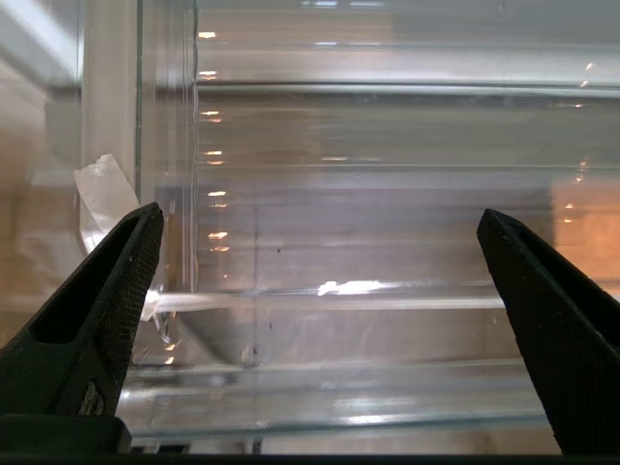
Work out how far point column 346, row 199 is from the camera's viewpoint. A rough figure will do.
Answer:
29 cm
Please determine how far apart point column 591, row 154 and point column 367, row 135 are. A rough figure will do.
Answer:
16 cm
How far does the camera sit from point column 580, row 117? A rough figure will do.
Answer:
31 cm
How far into the scene is point column 591, row 154, counting from the camera? A rough figure will do.
Answer:
31 cm
